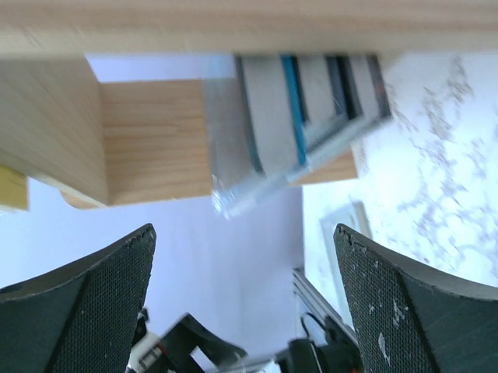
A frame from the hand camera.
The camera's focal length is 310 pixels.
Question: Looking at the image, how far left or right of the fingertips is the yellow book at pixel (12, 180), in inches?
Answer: 6.7 in left

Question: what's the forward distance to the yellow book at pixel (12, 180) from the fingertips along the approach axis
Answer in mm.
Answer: About 68 mm

